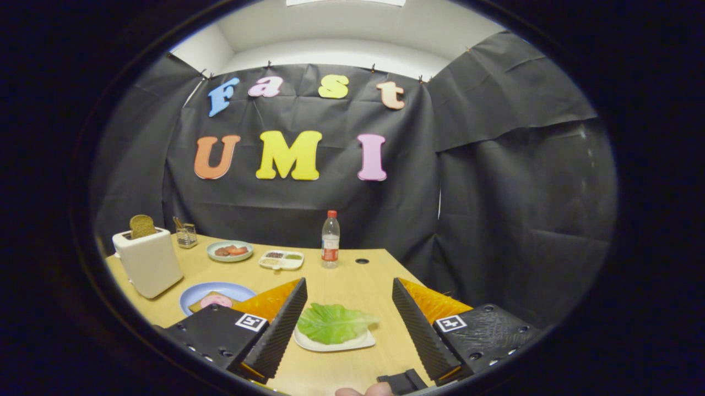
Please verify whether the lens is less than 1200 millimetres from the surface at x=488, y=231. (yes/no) Yes.
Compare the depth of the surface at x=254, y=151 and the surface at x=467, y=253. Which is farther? surface at x=254, y=151
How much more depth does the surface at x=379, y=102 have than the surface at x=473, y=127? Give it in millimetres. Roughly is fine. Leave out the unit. 280
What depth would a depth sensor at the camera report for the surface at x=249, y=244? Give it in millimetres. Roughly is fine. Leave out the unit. 651
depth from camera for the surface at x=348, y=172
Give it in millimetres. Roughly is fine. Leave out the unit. 939
